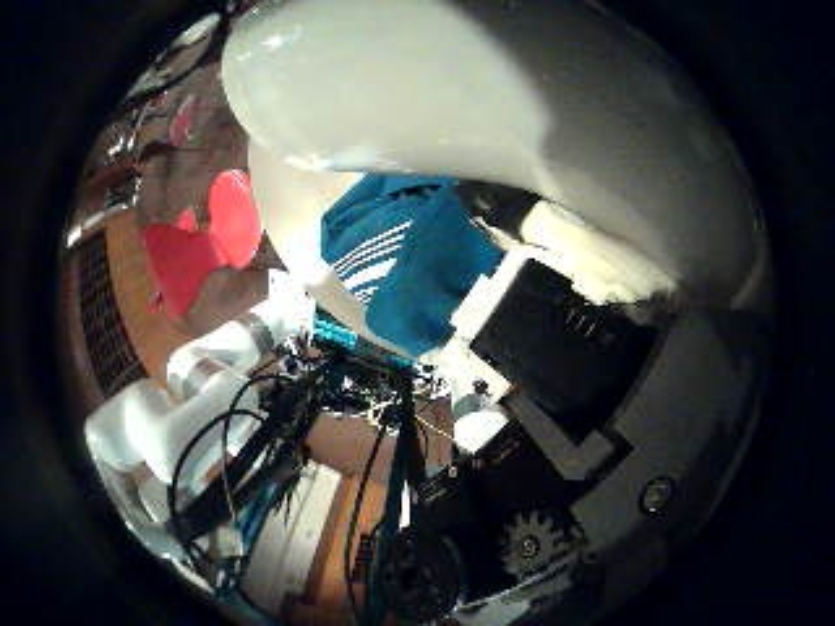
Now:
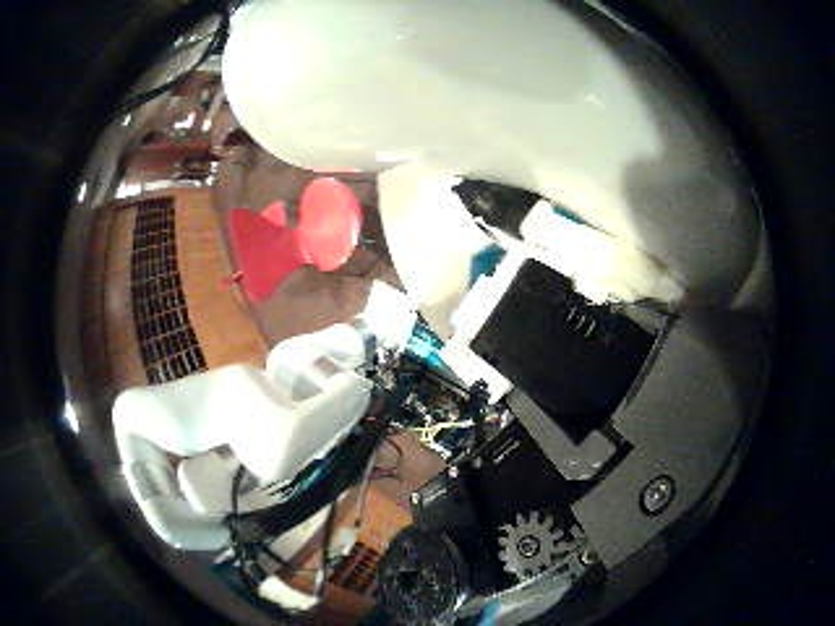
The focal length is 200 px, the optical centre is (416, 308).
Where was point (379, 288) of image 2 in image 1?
[274, 274]
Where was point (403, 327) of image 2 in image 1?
[304, 312]
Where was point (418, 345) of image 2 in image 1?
[323, 329]
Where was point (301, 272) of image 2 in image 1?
[227, 276]
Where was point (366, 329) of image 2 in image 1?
[257, 323]
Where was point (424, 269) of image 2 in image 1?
[299, 245]
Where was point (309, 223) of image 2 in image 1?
[219, 223]
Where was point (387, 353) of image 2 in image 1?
[297, 342]
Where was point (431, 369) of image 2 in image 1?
[347, 350]
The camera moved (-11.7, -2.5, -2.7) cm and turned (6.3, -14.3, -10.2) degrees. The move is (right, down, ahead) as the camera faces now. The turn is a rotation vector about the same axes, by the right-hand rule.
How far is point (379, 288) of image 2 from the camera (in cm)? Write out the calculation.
In image 1: (274, 274)
Lens distortion: too large to triangulate
Estimated depth ≈ 52.0 cm
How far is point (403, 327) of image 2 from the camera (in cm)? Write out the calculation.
In image 1: (304, 312)
Lens distortion: too large to triangulate
Estimated depth ≈ 50.3 cm
